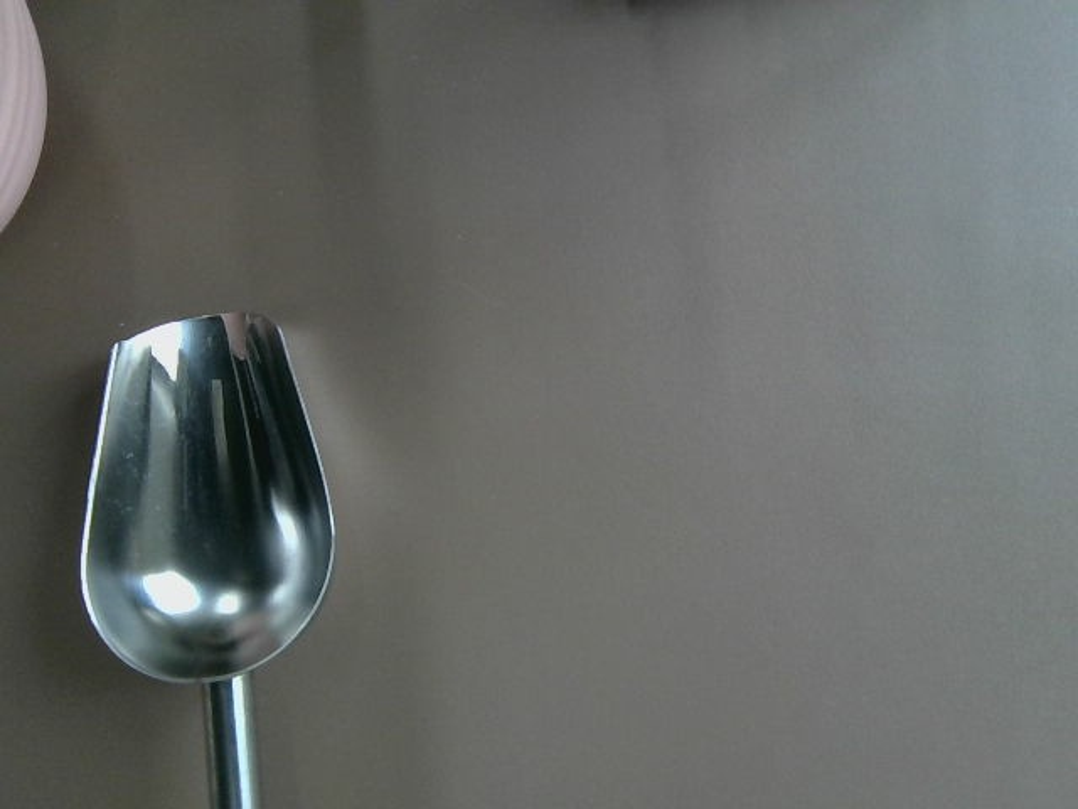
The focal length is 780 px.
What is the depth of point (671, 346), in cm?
33.9
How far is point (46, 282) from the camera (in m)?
0.34
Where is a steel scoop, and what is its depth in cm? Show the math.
Location: (208, 508)
Opposite edges: (83, 547), (331, 570)
Span in pixels = √((331 - 83)² + (570 - 547)²) = 249 px
Physical span ≈ 9.7 cm
Depth = focal length · physical span / span in pixels = 780 · 9.7 / 249 = 30.4 cm
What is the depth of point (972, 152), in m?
0.34
